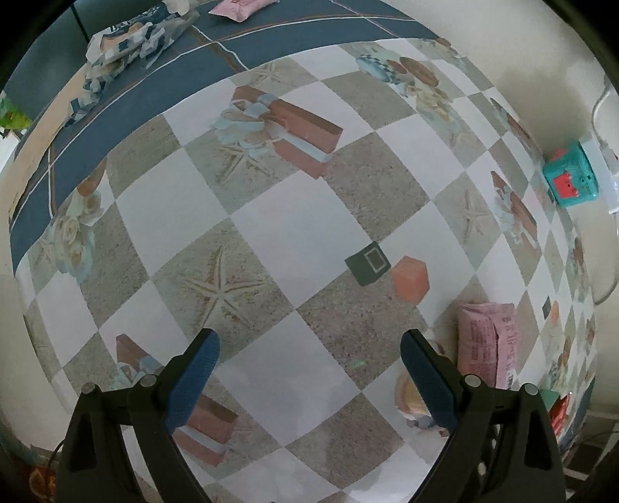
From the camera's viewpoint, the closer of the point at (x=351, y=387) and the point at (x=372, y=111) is the point at (x=351, y=387).
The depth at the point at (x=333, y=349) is 13.2 centimetres.
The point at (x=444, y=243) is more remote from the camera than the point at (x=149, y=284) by 3.1 centimetres.
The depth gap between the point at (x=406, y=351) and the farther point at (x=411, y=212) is 4.7 centimetres.
